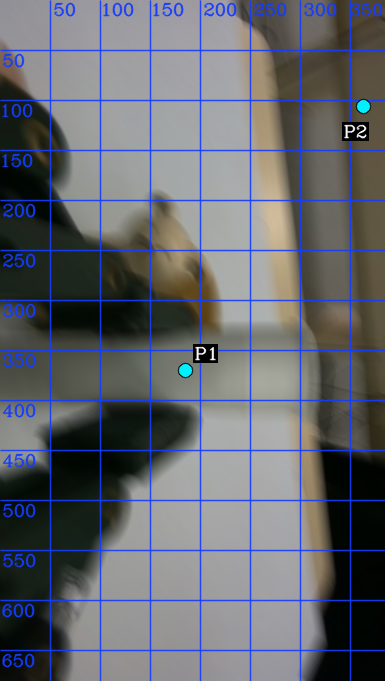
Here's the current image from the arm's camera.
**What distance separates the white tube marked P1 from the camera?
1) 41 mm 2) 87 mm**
2

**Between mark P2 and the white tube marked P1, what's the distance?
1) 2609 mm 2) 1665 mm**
2

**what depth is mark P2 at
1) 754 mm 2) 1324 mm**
2

